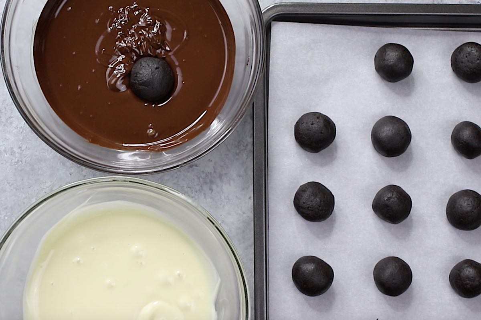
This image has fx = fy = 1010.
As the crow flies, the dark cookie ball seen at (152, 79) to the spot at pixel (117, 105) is 0.033 metres.
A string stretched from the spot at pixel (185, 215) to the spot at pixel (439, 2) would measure 0.234 metres.
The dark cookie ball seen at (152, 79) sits 0.645 metres from the camera.
